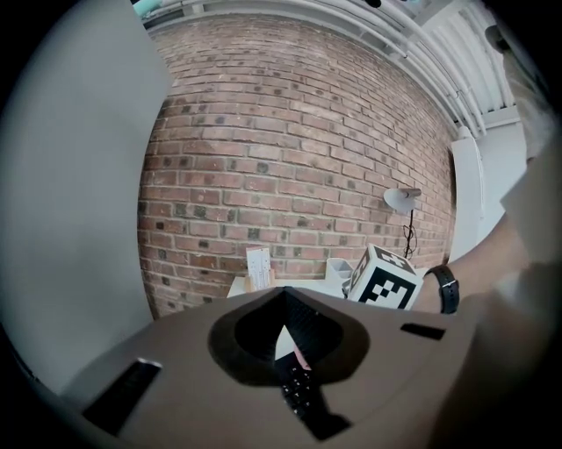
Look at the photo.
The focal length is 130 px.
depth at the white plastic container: 46 cm
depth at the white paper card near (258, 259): 40 cm
